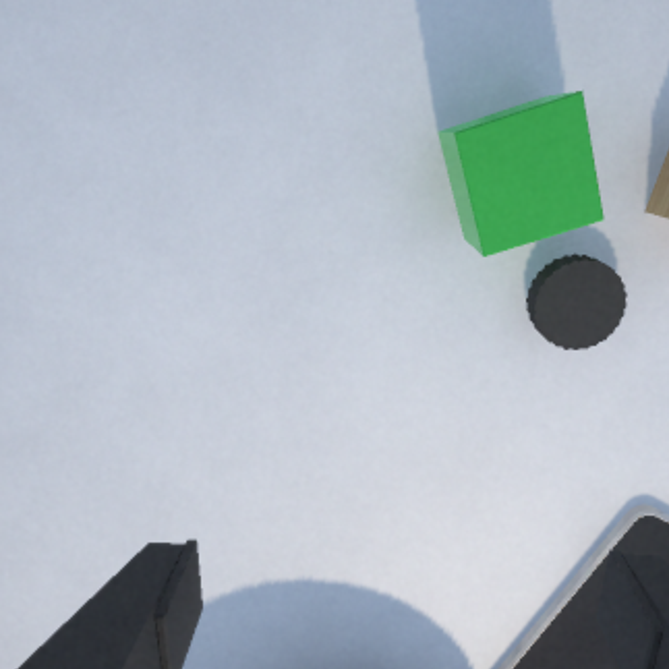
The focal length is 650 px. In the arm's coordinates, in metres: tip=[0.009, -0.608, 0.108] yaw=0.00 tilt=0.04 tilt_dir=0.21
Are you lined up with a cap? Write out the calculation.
Cap: pixel (576, 301)
Spot straight below the gripper: (368, 308)
Gap right in the picture ~ 0.088 m
Gap up in the picture ~ 0.008 m
Picture right, in the arm's axes = (cos(yaw), sin(yaw)) = (cos(0.00), sin(0.00)) = (1.000, 0.000)
Picture up, in the arm's axes = (-sin(yaw), cos(yaw)) = (0.000, 1.000)
Move = gap right * picture right + gap up * picture up = 0.088 * (1.000, 0.000) + 0.008 * (0.000, 1.000) = (0.088, 0.008) m
Goal = tip + move = (0.009, -0.608) + (0.088, 0.008) = (0.097, -0.600) m
Length of the move = sqrt(0.088**2 + 0.008**2) = 0.088 m
Lined up (within 0.02 m)? 0.088 >= 0.02, so no
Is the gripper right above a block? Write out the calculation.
Block: pixel (522, 172)
Spot straight below the gripper: (368, 308)
Gap right in the picture ~ 0.051 m
Gap up in the picture ~ 0.061 m
Picture right, in the arm's axes = (cos(yaw), sin(yaw)) = (cos(0.00), sin(0.00)) = (1.000, 0.000)
Picture up, in the arm's axes = (-sin(yaw), cos(yaw)) = (0.000, 1.000)
Move = gap right * picture right + gap up * picture up = 0.051 * (1.000, 0.000) + 0.061 * (0.000, 1.000) = (0.051, 0.061) m
Goal = tip + move = (0.009, -0.608) + (0.051, 0.061) = (0.060, -0.547) m
Length of the move = sqrt(0.051**2 + 0.061**2) = 0.080 m
Lined up (within 0.02 m)? 0.080 >= 0.02, so no
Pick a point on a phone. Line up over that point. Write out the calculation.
Phone: pixel (568, 638)
Spot straight below the gripper: (368, 308)
Gap right in the picture ~ 0.110 m
Gap up in the picture ~ -0.177 m
Picture right, in the arm's axes = (cos(yaw), sin(yaw)) = (cos(0.00), sin(0.00)) = (1.000, 0.000)
Picture up, in the arm's axes = (-sin(yaw), cos(yaw)) = (0.000, 1.000)
Move = gap right * picture right + gap up * picture up = 0.110 * (1.000, 0.000) + (-0.177) * (0.000, 1.000) = (0.110, -0.177) m
Goal = tip + move = (0.009, -0.608) + (0.110, -0.177) = (0.119, -0.785) m
Length of the move = sqrt(0.110**2 + (-0.177)**2) = 0.208 m
Lined up to begin with (within 0.02 m)? 0.208 >= 0.02, so no
